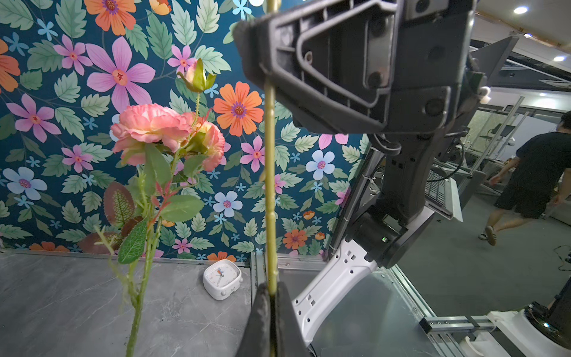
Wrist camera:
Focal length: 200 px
* **the spot at pixel <114, 300> camera depth (m):** 0.478
* **the spot at pixel <195, 294> depth value (m):** 0.532
* **sensor-to-spot at pixel <164, 30> distance (m):** 0.405
* **the spot at pixel <211, 204> camera range (m):** 0.604
* **nearer of the spot at pixel <151, 100> and the spot at pixel <368, 317>:** spot at pixel <151, 100>
* **the spot at pixel <368, 344> depth from viewpoint (m):** 0.521
